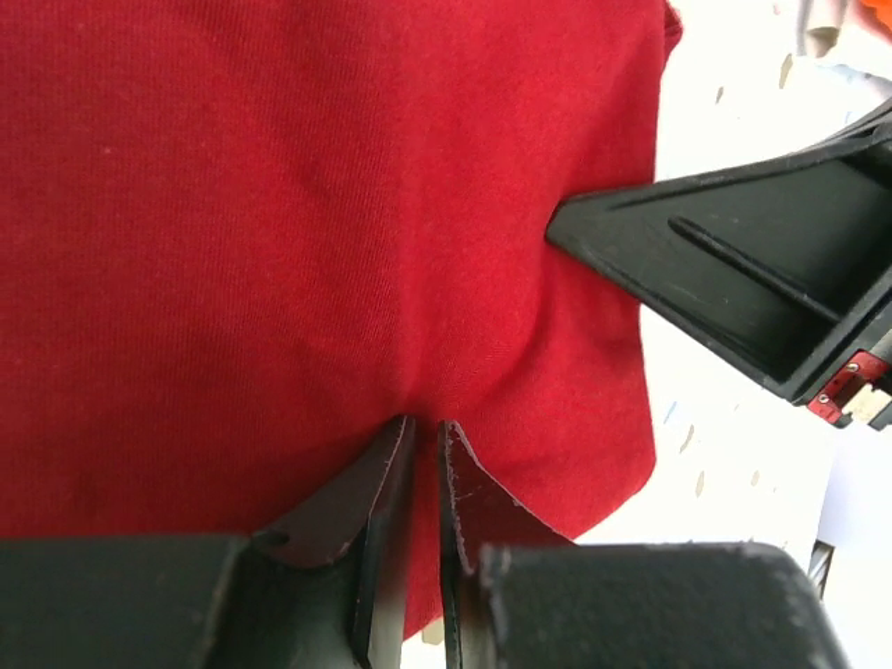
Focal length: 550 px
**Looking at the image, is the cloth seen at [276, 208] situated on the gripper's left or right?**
left

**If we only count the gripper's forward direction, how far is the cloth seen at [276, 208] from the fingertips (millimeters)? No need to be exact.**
11 millimeters

